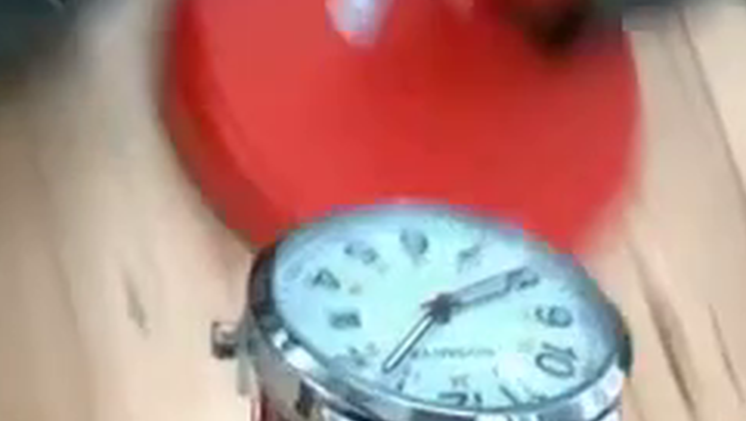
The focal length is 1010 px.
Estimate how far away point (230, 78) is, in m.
0.262
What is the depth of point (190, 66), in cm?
26.5
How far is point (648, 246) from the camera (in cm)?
32.8
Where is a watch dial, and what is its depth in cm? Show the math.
Position in the image: (425, 298)
Opposite edges: (273, 266), (618, 352)
Size in pixels = sqrt((618 - 273)**2 + (352 - 266)**2) = 356 px
True size ~ 3.6 cm
Depth = focal length * true size / size in pixels = 1010 * 3.6 / 356 = 10.2 cm
